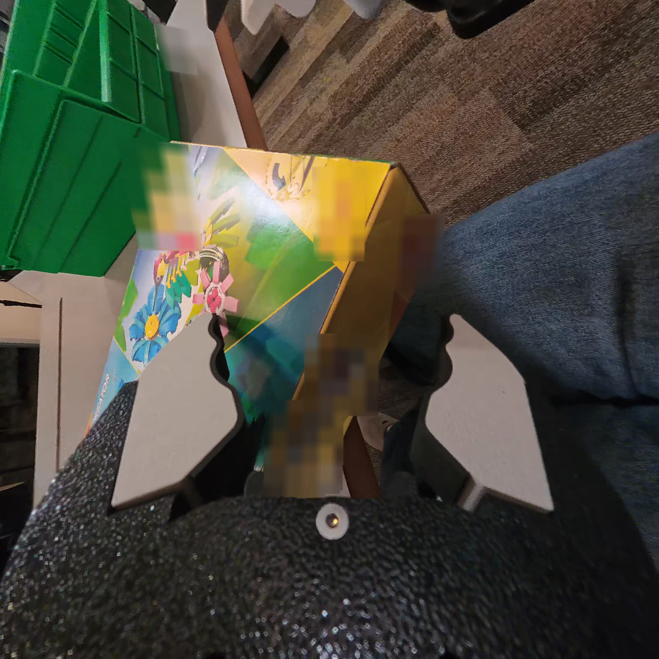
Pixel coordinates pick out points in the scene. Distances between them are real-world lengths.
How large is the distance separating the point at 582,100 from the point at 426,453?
103.3cm

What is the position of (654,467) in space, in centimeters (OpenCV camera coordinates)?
(22.1, 9.4, 18.9)

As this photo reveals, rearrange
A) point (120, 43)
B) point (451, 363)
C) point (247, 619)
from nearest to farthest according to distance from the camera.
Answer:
point (247, 619) → point (451, 363) → point (120, 43)

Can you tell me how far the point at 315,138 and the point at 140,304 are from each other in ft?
4.244

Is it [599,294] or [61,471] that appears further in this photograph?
[599,294]

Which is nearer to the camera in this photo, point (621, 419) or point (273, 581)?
point (273, 581)

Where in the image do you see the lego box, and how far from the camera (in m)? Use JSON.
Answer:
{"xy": [285, 231], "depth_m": 0.117}

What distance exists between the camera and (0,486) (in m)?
2.541

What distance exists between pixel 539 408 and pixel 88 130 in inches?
15.06

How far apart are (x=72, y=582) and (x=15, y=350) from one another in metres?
4.661

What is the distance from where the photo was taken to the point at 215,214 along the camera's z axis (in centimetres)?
15.0

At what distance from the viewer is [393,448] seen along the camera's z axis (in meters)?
0.441

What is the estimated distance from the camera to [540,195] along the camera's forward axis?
23.6cm

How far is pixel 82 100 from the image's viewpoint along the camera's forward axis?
9.01 inches

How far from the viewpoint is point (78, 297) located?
0.512 m

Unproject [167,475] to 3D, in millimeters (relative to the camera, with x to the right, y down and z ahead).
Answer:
(-35, 32, 60)

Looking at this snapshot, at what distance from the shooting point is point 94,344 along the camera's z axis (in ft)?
1.417

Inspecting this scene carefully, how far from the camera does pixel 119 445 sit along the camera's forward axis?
0.066 m
